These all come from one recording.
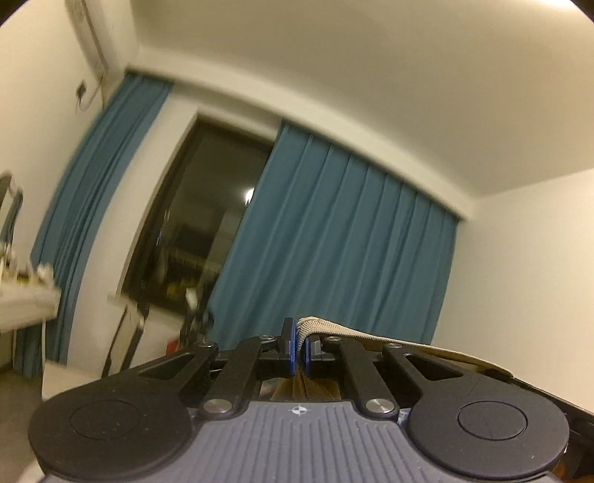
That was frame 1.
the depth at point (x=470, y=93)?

Roughly 3.8 feet

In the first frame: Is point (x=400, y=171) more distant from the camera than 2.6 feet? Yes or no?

Yes

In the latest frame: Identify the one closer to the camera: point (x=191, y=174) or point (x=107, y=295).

Point (x=107, y=295)

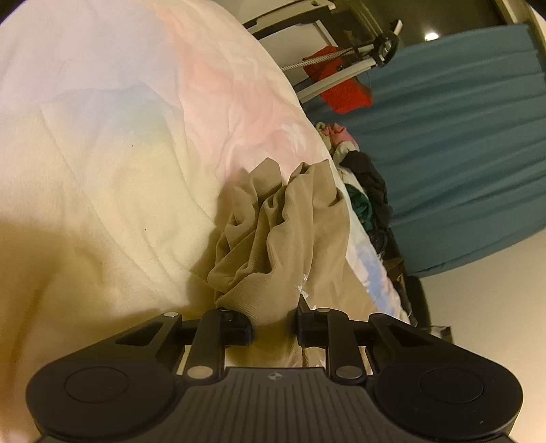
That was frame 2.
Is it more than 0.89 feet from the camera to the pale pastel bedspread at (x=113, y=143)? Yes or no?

No

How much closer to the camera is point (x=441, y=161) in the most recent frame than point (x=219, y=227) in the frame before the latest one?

1.5 feet

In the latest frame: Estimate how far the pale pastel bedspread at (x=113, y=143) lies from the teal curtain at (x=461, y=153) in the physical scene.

Roughly 6.0 feet

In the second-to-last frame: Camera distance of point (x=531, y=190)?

Roughly 4.8 feet

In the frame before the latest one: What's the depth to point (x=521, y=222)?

Roughly 5.0 feet

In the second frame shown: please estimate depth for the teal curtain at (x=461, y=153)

Roughly 4.2 feet

